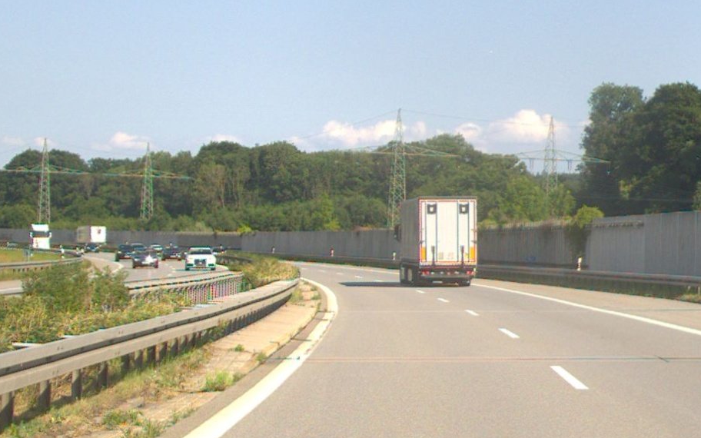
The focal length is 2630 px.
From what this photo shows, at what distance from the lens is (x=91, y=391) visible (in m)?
25.6

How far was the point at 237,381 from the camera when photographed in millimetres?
30010

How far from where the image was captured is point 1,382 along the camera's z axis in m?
17.9

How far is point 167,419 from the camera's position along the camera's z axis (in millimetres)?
24163

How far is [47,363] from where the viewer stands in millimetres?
20084

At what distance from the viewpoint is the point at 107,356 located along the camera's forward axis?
22932 mm

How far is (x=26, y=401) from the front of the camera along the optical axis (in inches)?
839

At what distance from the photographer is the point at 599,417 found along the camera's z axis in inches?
960
